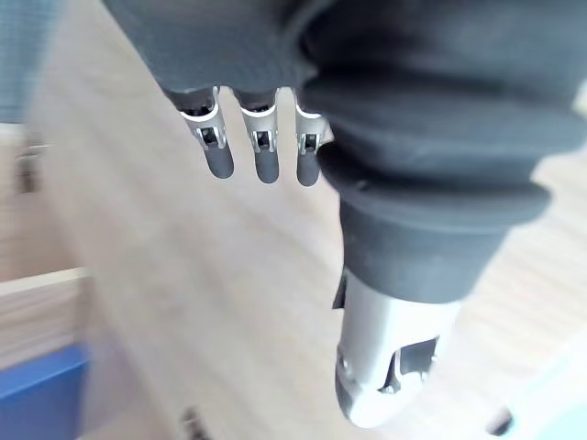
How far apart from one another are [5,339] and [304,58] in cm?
50.4

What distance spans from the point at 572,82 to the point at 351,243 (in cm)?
4.2

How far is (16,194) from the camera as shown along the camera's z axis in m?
0.511

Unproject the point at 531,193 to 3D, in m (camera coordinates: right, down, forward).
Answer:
(0.044, -0.006, 0.053)

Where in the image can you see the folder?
(37, 404)

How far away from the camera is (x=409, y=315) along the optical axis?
0.213 ft

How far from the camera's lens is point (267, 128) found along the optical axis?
14.6 centimetres

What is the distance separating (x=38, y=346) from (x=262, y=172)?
420mm

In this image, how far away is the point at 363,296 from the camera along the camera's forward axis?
0.068 metres

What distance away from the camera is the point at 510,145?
0.107ft

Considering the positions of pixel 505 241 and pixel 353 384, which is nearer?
pixel 353 384

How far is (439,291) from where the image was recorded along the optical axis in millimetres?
61

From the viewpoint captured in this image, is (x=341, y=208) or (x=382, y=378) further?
(x=382, y=378)

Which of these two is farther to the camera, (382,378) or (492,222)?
(382,378)

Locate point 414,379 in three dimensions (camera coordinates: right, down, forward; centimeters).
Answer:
(3.2, 4.4, 8.0)

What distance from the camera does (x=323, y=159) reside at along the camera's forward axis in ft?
0.186

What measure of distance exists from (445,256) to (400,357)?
0.034 m

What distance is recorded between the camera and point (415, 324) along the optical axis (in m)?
0.067
